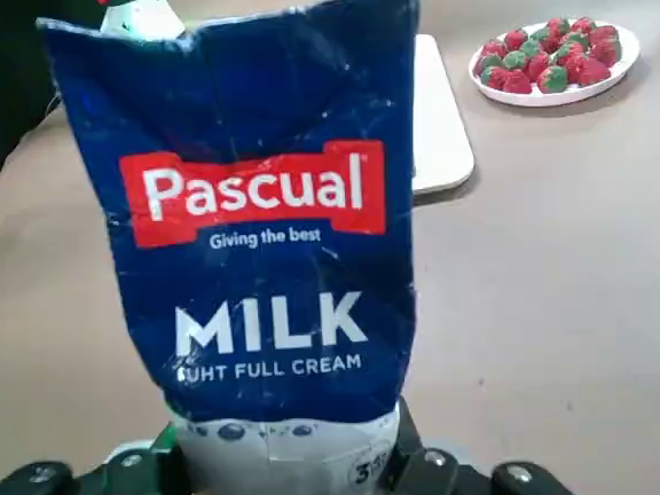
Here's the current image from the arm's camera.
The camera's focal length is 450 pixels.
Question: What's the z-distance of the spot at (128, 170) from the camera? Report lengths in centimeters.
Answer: 8.1 centimeters or so.

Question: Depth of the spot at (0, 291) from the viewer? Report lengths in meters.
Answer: Maybe 0.549 meters.

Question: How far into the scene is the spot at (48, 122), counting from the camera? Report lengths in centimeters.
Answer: About 93.3 centimeters from the camera.

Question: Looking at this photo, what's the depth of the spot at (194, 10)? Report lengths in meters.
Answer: Its depth is about 1.229 meters.

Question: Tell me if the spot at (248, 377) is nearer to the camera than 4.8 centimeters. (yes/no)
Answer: no

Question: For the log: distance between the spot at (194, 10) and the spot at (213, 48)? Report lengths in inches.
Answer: About 53.5 inches, straight-line.

